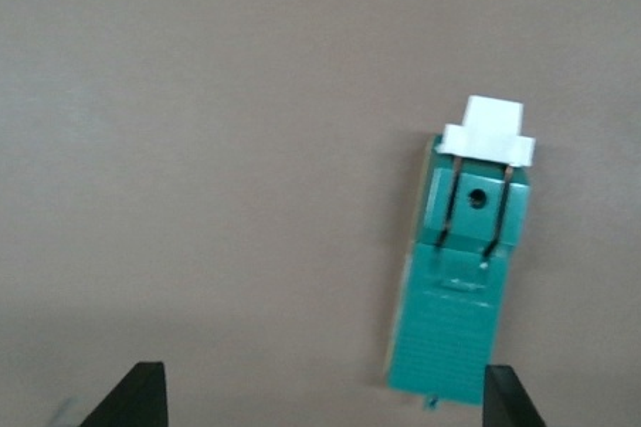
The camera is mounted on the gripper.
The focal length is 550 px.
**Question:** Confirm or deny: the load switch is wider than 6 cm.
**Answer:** No

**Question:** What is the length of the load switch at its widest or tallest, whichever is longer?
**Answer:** 15.3 cm

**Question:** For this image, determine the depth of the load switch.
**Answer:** 24.4 cm

